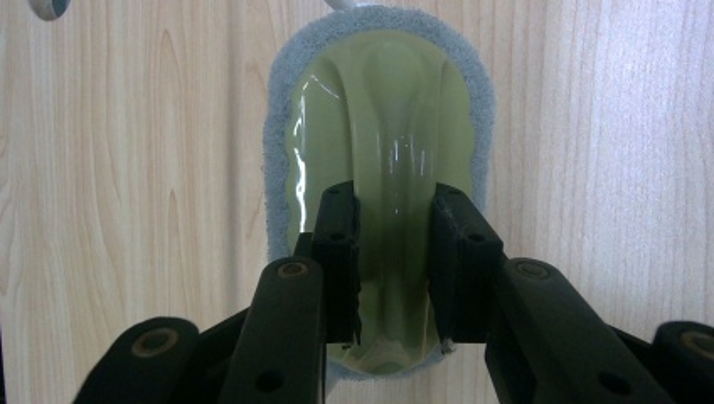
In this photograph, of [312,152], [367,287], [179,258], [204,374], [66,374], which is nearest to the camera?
[204,374]

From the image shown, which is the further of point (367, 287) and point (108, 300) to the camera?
point (108, 300)

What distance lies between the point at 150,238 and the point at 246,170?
8.8cm

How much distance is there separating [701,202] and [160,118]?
275mm

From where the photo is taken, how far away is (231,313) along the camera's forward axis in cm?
22.5

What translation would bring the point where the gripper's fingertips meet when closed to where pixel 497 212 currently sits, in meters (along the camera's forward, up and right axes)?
(0.055, 0.003, 0.055)

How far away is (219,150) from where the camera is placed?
213 millimetres

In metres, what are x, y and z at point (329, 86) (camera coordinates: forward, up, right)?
(0.110, 0.035, -0.008)

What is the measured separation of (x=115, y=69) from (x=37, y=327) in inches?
8.46

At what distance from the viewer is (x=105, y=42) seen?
23.4 cm

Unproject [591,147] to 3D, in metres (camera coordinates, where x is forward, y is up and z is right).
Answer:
(0.153, 0.023, 0.099)

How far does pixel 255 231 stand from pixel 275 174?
7.8cm

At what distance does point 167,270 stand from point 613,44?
0.267 metres

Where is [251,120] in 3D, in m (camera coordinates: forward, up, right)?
(0.204, 0.046, -0.059)

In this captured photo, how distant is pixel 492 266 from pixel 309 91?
7.6 centimetres

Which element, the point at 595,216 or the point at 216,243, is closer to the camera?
the point at 595,216

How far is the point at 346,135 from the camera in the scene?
0.109m

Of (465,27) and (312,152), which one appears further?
(465,27)

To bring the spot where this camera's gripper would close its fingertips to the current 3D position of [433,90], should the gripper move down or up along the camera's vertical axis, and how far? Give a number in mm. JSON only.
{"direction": "up", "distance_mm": 37}

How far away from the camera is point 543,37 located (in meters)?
0.155

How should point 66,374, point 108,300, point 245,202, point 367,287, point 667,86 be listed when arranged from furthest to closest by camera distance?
point 66,374 > point 108,300 > point 245,202 > point 667,86 > point 367,287

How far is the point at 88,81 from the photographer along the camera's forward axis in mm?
242

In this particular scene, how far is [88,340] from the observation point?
0.269 meters

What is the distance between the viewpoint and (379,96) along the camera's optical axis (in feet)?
0.309

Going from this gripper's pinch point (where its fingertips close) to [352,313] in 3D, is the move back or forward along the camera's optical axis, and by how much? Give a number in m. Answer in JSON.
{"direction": "back", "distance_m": 0.033}

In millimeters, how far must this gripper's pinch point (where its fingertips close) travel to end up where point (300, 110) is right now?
47

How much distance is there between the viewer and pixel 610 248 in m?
0.155
